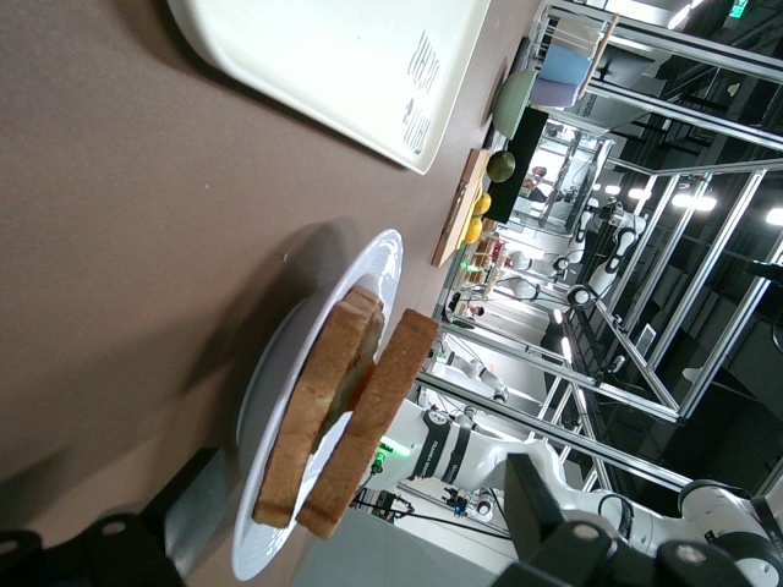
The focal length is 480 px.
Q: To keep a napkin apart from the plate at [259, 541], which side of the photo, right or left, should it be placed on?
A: Right.
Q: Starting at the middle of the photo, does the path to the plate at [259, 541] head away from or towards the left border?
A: Towards.
